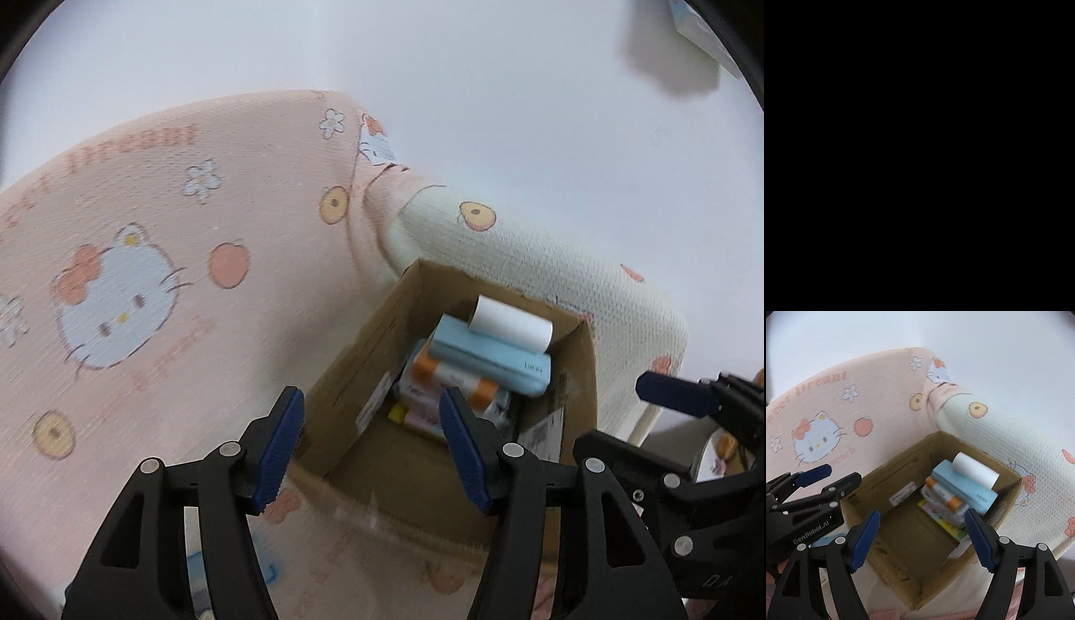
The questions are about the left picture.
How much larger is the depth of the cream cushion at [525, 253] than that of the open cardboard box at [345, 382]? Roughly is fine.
About 8cm.
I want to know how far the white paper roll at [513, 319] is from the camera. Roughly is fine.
About 31cm.
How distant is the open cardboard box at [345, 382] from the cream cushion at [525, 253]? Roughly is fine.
About 30cm.
